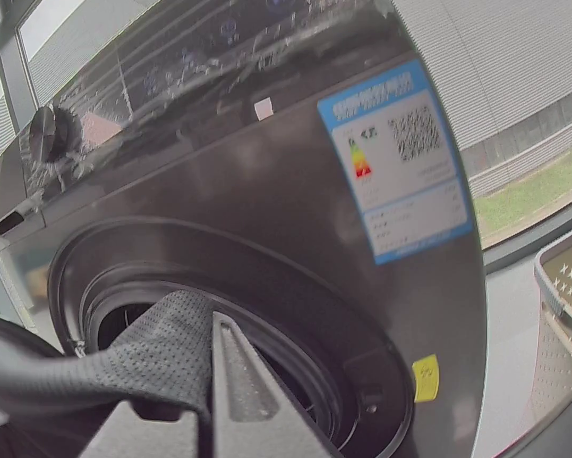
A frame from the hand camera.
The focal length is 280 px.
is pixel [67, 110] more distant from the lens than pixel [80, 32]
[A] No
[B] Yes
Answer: A
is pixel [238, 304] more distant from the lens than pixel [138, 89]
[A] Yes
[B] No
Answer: A
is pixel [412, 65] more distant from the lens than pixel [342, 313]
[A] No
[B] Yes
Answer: A
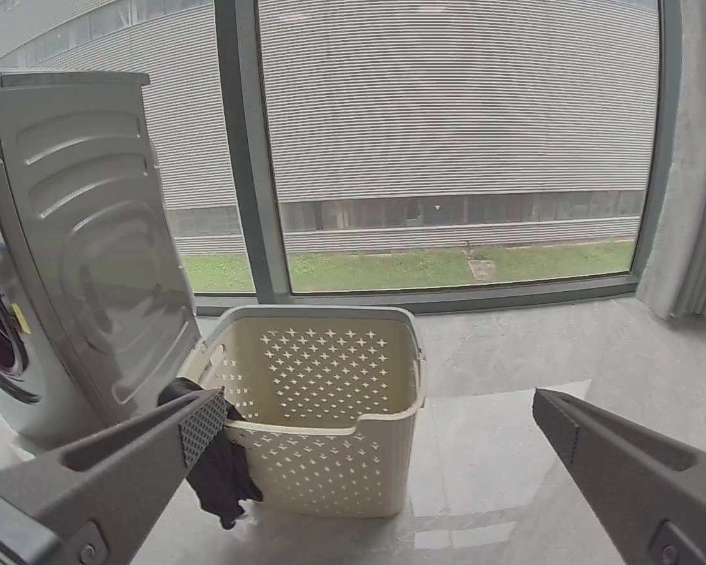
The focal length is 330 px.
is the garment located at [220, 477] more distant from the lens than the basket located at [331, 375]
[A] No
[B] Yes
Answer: A
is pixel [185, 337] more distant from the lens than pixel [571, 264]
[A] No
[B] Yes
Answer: A
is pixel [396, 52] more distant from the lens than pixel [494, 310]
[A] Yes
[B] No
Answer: B
